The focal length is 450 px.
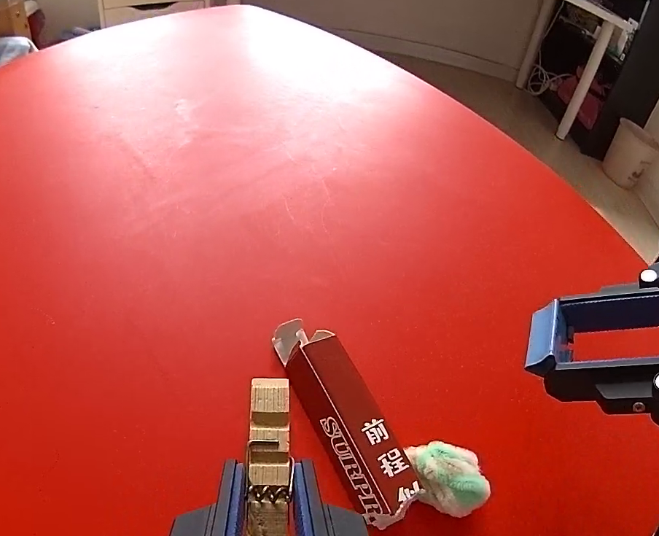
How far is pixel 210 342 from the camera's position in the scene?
19.4 cm

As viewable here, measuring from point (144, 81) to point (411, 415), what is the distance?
14.65 inches

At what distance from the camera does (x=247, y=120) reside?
0.33 metres

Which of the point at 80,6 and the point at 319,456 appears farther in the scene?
the point at 80,6

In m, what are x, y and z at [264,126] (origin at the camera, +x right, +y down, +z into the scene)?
(-0.046, -0.109, 0.329)

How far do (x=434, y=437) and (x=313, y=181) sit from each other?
0.576 feet

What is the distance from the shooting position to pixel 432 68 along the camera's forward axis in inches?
71.54

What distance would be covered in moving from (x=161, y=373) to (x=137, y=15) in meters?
1.39

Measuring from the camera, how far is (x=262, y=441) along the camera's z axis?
0.384 feet

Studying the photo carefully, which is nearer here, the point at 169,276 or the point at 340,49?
the point at 169,276

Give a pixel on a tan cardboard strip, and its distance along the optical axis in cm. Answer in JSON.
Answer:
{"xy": [268, 441], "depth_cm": 11.7}

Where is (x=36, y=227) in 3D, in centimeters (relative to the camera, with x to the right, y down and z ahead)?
(-17.4, -3.3, 23.1)

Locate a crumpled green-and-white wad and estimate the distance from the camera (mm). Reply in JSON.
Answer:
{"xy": [449, 478], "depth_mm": 150}

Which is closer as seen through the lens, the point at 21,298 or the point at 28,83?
the point at 21,298

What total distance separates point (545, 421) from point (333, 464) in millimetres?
110

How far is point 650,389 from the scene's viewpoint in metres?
0.12

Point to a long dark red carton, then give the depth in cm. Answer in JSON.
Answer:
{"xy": [340, 426], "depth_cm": 16.3}

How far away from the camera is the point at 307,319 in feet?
0.69

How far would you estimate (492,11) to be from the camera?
5.537 ft

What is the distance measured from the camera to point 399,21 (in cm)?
175.9
